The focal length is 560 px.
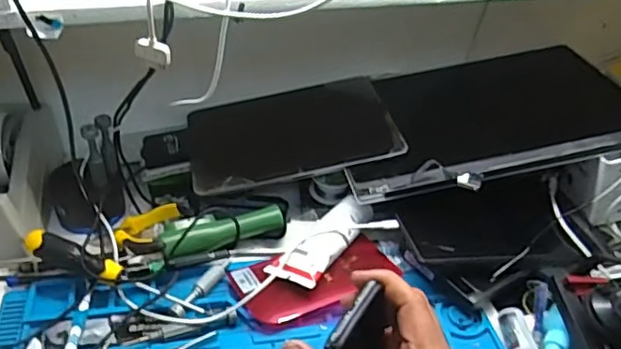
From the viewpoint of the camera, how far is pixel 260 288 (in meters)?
0.537

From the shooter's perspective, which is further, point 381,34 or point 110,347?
point 381,34

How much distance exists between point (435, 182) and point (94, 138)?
14.29 inches

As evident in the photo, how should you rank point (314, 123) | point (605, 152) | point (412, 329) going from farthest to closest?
point (314, 123)
point (605, 152)
point (412, 329)

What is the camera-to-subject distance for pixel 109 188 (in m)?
0.616

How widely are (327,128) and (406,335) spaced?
0.372m

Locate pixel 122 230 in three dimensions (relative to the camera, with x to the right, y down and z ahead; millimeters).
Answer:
(-206, 61, 601)

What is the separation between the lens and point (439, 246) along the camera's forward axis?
0.650 metres

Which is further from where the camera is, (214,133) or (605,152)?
(214,133)

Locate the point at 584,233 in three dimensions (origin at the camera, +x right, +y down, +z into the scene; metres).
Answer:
(0.299, 0.065, 0.636)

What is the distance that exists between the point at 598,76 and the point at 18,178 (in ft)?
2.356

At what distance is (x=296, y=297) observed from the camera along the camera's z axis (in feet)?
1.814

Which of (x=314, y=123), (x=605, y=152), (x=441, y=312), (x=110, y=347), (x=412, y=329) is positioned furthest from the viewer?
(x=314, y=123)

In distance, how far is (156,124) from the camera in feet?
2.379

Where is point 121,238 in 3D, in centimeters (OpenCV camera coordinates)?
(-20.4, 6.9, 59.2)

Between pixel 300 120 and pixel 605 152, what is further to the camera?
pixel 300 120

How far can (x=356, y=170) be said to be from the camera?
2.065 ft

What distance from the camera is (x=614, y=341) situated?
507mm

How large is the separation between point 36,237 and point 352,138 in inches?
14.44

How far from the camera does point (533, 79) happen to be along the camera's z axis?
2.607 ft

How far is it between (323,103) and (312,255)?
0.830ft

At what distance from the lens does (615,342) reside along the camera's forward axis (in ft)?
1.663

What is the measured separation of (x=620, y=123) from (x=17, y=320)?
2.345 feet
